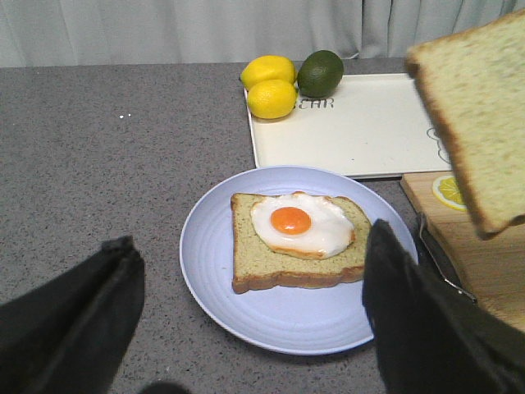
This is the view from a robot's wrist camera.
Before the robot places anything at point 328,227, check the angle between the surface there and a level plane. Approx. 4 degrees.
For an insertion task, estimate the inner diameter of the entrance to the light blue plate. Approx. 8.3in.
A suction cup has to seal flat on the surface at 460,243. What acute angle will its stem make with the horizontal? Approx. 88 degrees.
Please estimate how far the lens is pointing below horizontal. Approx. 43 degrees.
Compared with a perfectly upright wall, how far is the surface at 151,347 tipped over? Approx. 90 degrees.
